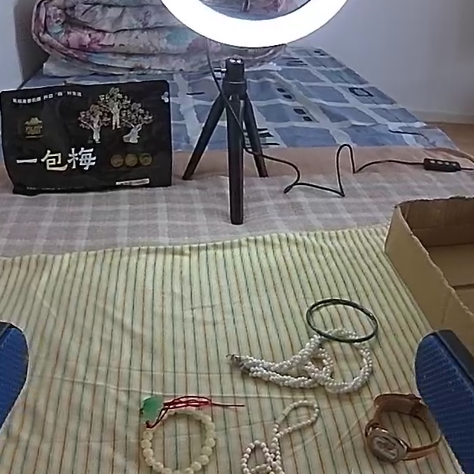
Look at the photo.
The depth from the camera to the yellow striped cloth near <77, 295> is 447 millimetres.
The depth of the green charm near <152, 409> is 333 millimetres.
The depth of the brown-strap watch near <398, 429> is 319 millimetres.
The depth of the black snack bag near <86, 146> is 621 millimetres.
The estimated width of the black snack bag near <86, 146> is 145 millimetres.
